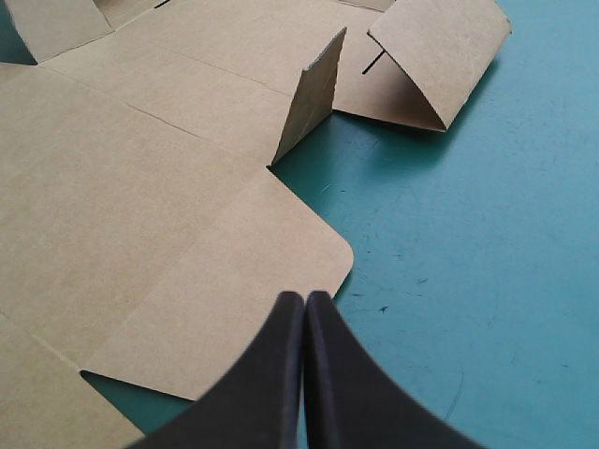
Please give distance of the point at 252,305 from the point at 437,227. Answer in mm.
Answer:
Somewhere around 141 millimetres.
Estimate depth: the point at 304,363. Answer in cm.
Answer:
Somewhere near 10.3 centimetres.
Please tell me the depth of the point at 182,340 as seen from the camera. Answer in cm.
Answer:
Roughly 27.9 centimetres.
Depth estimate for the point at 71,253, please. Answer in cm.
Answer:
Roughly 32.6 centimetres from the viewpoint.
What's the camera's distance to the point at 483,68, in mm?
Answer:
That's 418 millimetres.
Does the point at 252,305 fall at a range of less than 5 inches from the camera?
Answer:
no
